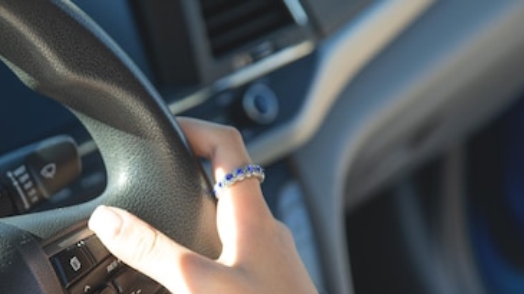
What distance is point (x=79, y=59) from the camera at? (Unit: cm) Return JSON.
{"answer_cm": 62.9}
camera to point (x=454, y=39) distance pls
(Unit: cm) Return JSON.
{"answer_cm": 104.3}
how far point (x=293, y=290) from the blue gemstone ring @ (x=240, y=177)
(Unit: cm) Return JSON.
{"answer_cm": 5.3}
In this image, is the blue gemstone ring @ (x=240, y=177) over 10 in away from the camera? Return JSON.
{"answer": true}
